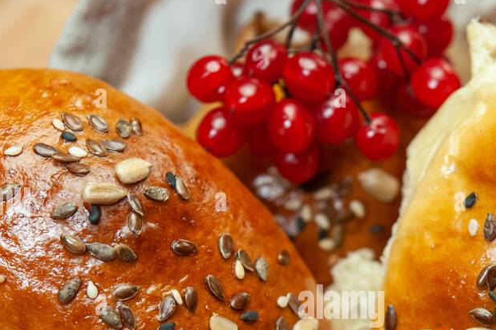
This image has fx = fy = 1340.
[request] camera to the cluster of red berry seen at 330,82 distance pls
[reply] About 26.1cm.
